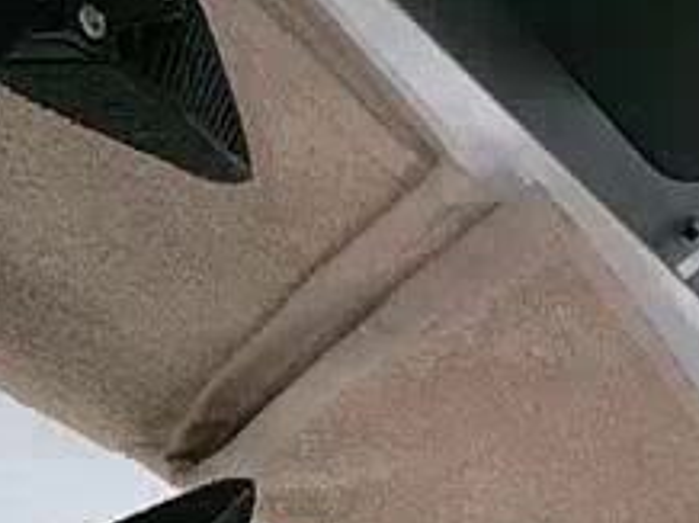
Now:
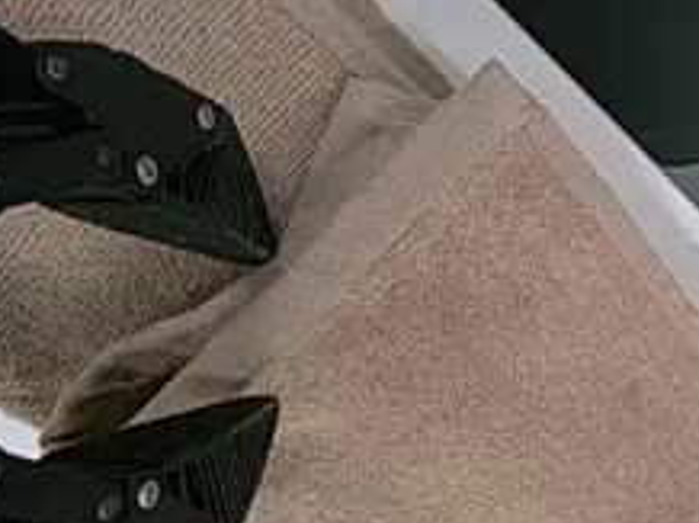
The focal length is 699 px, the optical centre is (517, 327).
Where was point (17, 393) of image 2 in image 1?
[140, 440]
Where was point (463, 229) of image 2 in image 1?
[510, 324]
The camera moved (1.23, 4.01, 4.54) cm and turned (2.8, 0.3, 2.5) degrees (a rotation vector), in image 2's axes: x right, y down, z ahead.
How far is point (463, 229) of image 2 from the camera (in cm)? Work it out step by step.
Same point in image 1: (510, 324)
Lens distortion: small
Without the rotation = (510, 324) rotated by (-2.8, -0.3, -2.5) degrees = (507, 359)
Disparity in y = 359 - 229 = 130 px
Pixels from centre = 359 - 327 = 32 px
Depth = (focal length * move down - pixels from centre * move ahead) / disparity = (699 * 4.01 - 32 * 4.54) / 130 = (2802.99 - 145.28) / 130 = 2657.71 / 130 = 20.4 cm
